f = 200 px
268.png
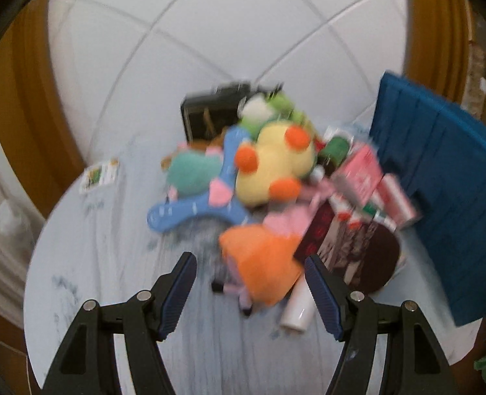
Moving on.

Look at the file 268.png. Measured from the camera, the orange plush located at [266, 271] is 0.24 m away.
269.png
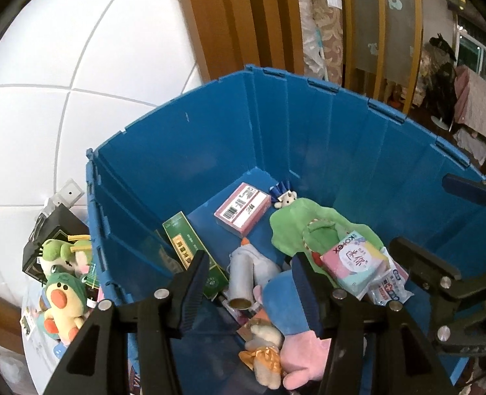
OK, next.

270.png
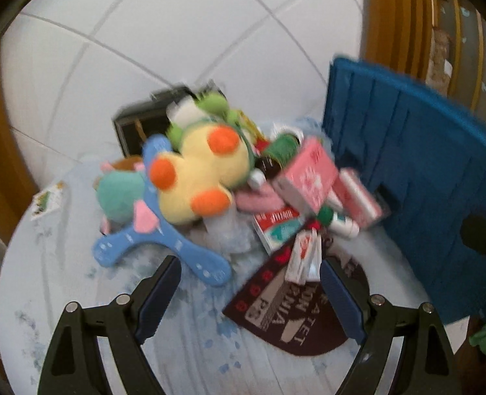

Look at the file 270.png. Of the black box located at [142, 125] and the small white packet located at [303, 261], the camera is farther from the black box.
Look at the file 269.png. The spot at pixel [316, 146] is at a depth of 0.36 m.
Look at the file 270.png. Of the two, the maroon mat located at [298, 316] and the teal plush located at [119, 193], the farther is the teal plush.
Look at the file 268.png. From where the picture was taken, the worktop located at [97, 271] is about 0.32 m away.
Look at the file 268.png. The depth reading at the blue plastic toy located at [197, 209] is 0.35 m.
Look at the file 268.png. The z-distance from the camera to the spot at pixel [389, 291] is 0.26 m.
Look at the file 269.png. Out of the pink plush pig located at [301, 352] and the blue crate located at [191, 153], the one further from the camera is the blue crate.
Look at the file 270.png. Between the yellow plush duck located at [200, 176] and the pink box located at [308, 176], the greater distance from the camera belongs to the pink box.
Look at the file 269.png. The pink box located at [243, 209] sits 0.45 m from the camera.
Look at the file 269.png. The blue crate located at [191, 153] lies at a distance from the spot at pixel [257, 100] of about 0.20 m.
